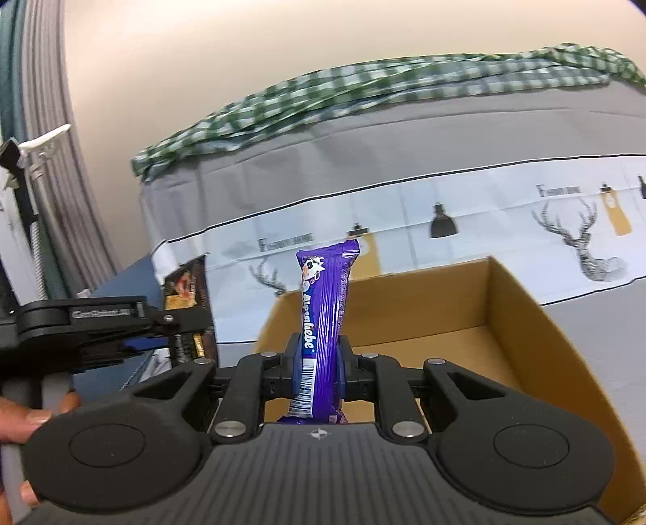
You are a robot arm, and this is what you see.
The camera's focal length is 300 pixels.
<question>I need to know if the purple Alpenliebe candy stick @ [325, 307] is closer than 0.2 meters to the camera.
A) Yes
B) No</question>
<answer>A) Yes</answer>
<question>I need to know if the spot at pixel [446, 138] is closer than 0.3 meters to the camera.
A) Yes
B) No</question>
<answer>B) No</answer>
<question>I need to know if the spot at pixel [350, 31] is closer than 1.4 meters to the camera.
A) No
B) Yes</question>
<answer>B) Yes</answer>
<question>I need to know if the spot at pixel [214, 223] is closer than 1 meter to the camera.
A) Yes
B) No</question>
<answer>A) Yes</answer>
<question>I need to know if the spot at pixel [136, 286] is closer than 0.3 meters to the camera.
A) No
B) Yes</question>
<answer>A) No</answer>
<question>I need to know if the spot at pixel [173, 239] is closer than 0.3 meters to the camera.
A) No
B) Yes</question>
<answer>A) No</answer>
